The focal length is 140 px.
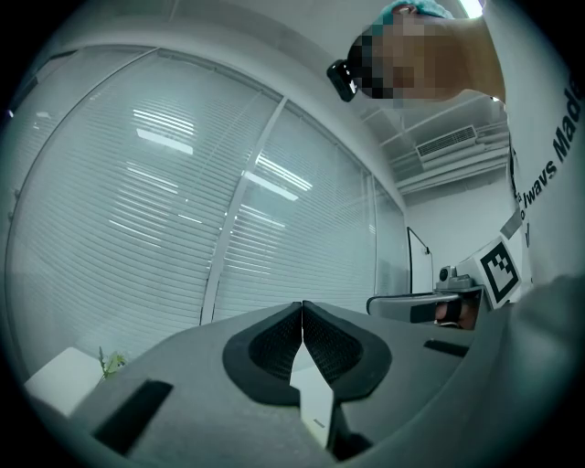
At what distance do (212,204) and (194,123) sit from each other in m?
0.393

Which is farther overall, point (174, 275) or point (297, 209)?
point (297, 209)

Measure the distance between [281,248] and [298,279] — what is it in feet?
0.542

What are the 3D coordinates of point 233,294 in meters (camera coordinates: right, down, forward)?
(-0.219, 0.222, 0.451)

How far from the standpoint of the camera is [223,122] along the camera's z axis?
1.640 ft

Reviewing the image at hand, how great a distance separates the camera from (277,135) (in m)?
0.674

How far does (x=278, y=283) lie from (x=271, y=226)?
0.806ft

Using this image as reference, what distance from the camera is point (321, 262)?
0.704 meters

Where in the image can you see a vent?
(447, 143)

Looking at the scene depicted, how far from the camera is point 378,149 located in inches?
64.91

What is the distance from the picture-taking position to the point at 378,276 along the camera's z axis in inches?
40.54

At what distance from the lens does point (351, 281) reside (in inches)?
32.18

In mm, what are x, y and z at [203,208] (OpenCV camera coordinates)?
(-319, -87, 429)

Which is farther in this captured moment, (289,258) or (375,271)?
(375,271)

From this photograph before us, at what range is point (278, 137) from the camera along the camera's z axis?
676 mm

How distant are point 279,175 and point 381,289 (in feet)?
3.956

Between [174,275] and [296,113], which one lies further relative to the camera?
[296,113]

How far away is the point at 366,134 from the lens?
4.874 ft
